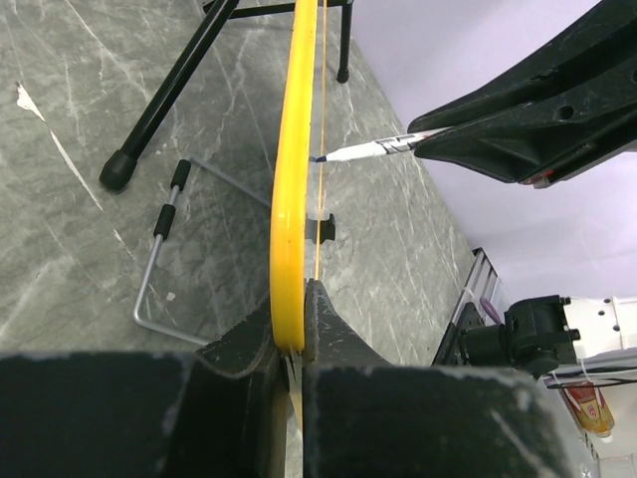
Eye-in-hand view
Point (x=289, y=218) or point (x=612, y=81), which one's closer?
Point (x=289, y=218)
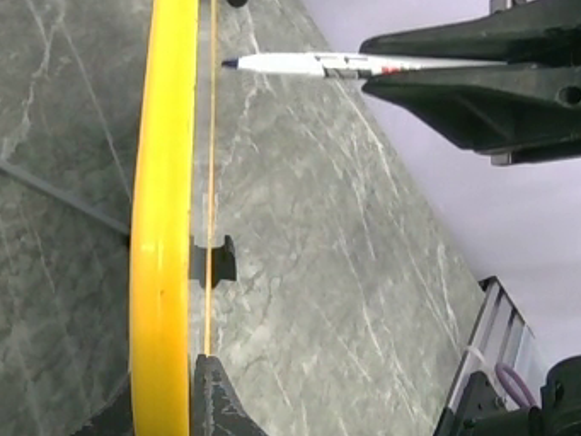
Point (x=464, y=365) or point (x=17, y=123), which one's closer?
Point (x=17, y=123)
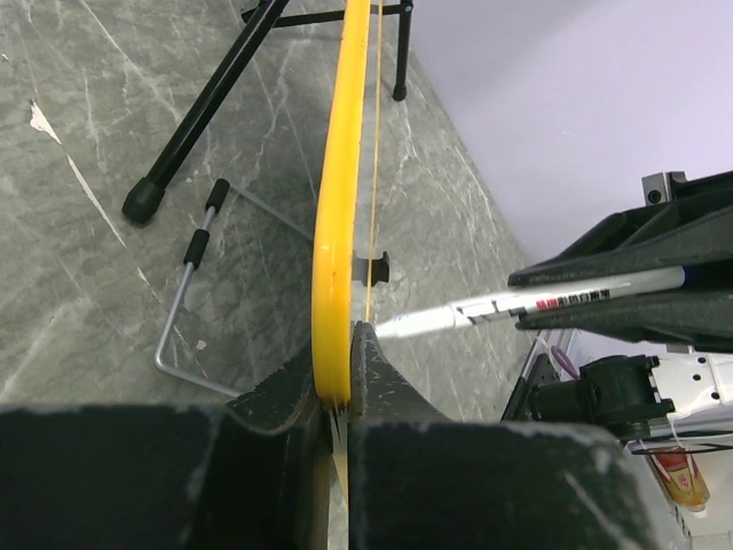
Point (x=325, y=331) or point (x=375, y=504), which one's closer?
Point (x=375, y=504)
